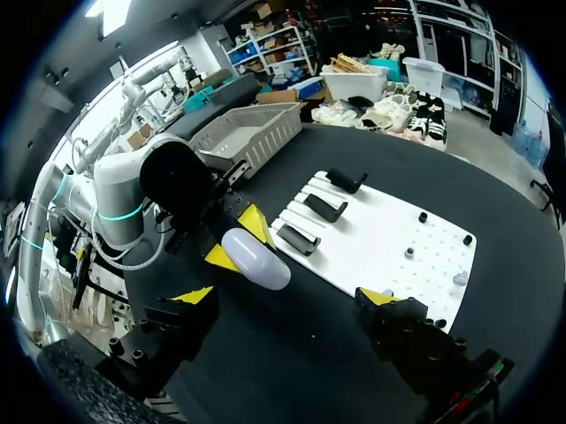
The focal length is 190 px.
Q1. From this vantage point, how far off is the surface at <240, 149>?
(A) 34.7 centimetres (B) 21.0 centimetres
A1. (A) 34.7 centimetres

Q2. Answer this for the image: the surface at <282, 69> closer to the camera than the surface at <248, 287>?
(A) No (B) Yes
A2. (A) No

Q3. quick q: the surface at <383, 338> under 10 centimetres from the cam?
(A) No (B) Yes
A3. (B) Yes

